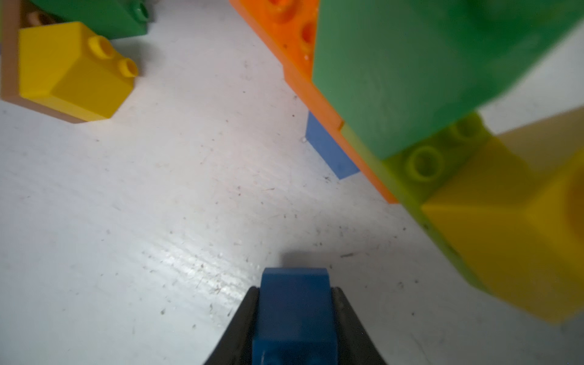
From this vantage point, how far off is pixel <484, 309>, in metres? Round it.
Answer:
0.11
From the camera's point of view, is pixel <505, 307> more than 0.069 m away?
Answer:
yes
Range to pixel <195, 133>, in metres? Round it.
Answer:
0.12
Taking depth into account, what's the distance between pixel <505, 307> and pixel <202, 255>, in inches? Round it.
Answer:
7
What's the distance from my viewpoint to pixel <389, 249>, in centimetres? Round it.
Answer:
12
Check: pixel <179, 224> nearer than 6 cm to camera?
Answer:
no
